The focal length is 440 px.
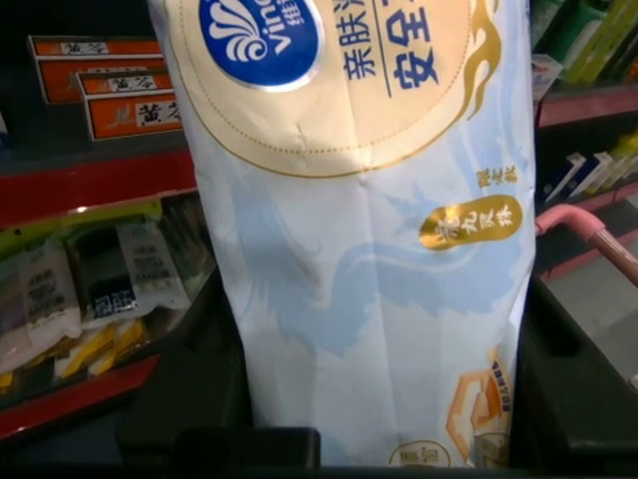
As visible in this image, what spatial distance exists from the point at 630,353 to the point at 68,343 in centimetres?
174.7

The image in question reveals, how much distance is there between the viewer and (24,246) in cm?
65.7

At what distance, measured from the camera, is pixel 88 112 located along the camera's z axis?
349 mm

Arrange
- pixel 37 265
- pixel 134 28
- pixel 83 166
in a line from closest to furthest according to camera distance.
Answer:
pixel 83 166
pixel 134 28
pixel 37 265

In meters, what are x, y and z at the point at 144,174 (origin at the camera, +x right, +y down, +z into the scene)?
(-0.151, -0.055, 0.373)

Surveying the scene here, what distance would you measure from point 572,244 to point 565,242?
0.082 ft

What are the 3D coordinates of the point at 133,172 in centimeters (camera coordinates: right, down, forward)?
(-15.8, -5.6, 36.8)

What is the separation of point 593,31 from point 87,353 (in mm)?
902

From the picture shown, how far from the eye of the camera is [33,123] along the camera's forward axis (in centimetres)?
36.1

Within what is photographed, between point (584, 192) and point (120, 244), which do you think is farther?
point (584, 192)

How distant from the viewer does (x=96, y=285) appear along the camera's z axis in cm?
63.2

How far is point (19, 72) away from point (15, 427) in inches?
19.31

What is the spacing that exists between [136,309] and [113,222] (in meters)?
0.149

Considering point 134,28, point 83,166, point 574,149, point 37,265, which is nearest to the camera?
point 83,166

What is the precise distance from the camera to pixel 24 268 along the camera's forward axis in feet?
2.106

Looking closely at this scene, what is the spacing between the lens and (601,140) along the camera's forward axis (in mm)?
1109

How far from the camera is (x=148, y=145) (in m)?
0.374

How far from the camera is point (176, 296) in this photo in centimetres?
65.3

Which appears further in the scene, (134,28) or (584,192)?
(584,192)

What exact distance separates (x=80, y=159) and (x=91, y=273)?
34.8cm

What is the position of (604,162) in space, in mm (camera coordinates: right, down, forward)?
(716, -193, 1080)

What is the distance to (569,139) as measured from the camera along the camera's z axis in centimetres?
108.3

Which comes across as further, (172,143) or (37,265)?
(37,265)
